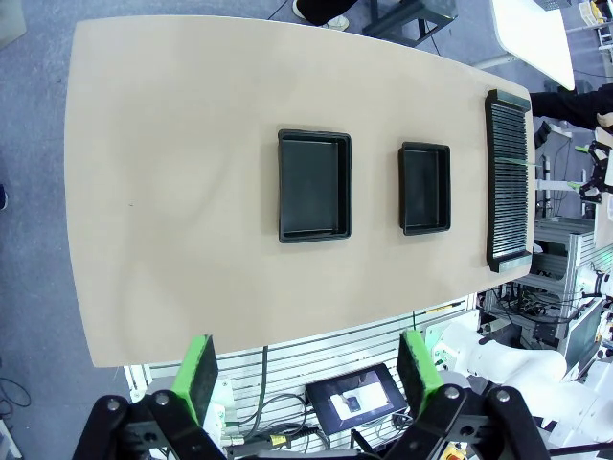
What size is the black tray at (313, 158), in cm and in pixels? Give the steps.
Physical span ≈ 18.7 cm
Opposite edges: (314, 132), (314, 240)
Apparent span = 240 - 132 = 108 px
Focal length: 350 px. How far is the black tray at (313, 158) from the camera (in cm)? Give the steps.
Distance = focal length × physical span / apparent span = 350 × 18.7 / 108 = 60.6 cm
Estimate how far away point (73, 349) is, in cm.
121.8
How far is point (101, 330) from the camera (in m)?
0.50
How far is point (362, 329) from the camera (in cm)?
87.7
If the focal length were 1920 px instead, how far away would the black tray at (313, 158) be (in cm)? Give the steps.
Distance = focal length × physical span / apparent span = 1920 × 18.7 / 108 = 332.4 cm
